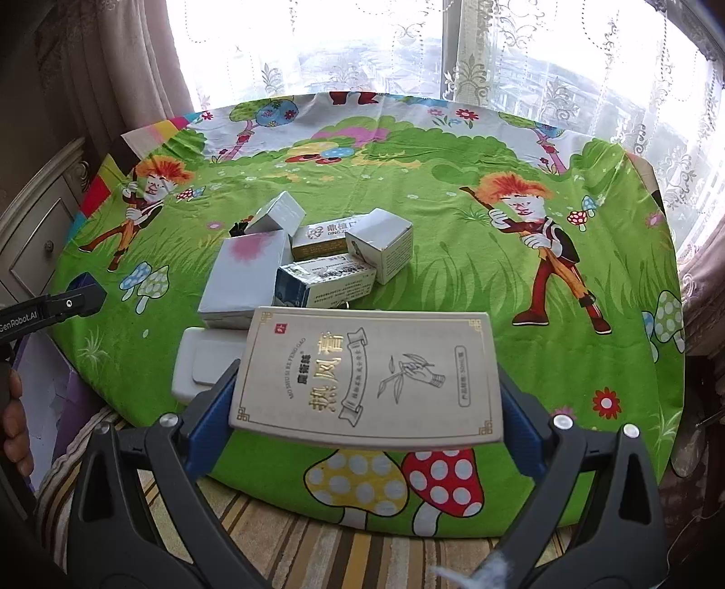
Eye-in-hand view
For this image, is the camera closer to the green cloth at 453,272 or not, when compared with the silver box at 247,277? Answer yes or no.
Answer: no
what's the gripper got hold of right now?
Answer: it's holding a flat, pale carton with gold writing and a plant drawing on it between its jaws.
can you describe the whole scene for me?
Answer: a gripper is working over a surface covered with a bright green cartoon cloth printed with mushrooms and red-haired figures. several small boxes are piled up near the middle, and another gripper device pokes in from the left with a hand by it. behind it all there's a bright window with lacy curtains.
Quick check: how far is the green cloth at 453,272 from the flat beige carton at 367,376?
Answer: 7.0 in
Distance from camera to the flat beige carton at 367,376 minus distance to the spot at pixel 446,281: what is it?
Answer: -5.9 in
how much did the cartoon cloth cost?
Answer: can't tell from the photo.
